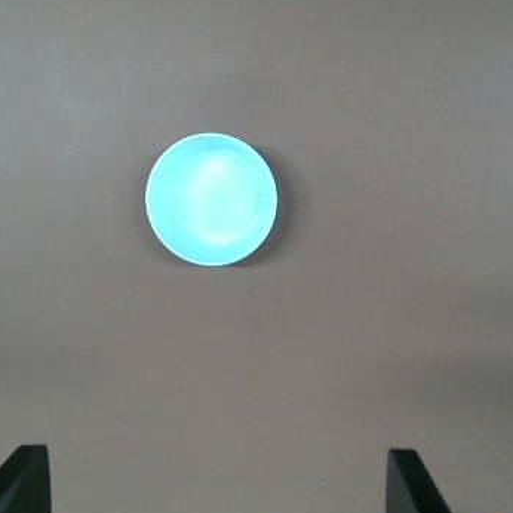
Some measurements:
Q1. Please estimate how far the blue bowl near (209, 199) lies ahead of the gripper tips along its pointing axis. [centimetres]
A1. 40cm

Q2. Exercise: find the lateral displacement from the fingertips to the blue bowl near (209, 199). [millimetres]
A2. left: 35mm

